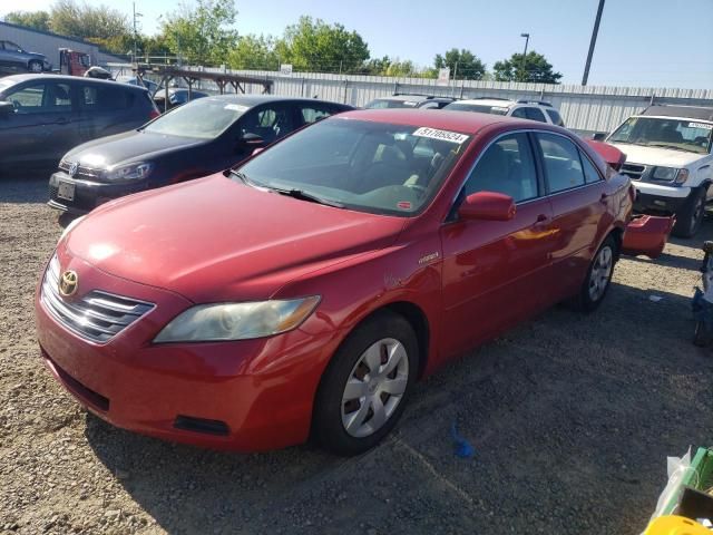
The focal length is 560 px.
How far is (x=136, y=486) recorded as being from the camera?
2455 millimetres

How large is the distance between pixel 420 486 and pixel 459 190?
1.58 meters

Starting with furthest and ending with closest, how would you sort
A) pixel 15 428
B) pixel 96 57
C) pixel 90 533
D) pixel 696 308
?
pixel 96 57 > pixel 696 308 > pixel 15 428 > pixel 90 533

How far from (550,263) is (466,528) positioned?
7.24 feet

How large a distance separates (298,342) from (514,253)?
1.80 meters

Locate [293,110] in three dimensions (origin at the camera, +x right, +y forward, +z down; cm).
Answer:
(-83, 738, -207)

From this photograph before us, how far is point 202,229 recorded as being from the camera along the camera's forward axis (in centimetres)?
279

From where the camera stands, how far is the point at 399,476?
2.67 metres

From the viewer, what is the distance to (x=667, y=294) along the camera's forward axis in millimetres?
5875

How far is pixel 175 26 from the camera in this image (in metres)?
52.2

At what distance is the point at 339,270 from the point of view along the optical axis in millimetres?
2471

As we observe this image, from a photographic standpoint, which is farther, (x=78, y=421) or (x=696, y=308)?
(x=696, y=308)

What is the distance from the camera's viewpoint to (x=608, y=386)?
377cm

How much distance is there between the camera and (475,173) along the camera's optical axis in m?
3.30

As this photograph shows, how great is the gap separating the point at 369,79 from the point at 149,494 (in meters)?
25.6

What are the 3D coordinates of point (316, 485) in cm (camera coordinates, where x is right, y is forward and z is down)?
(-18, 256, 100)

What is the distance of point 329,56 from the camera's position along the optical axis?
58.8 metres

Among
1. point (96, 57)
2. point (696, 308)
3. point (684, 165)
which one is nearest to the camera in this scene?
point (696, 308)

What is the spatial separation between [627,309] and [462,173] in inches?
120

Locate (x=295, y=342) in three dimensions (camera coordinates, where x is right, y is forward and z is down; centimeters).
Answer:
(-25, 229, 31)

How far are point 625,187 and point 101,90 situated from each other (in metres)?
8.04

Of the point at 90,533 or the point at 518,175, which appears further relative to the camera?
the point at 518,175

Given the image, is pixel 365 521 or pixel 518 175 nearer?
pixel 365 521
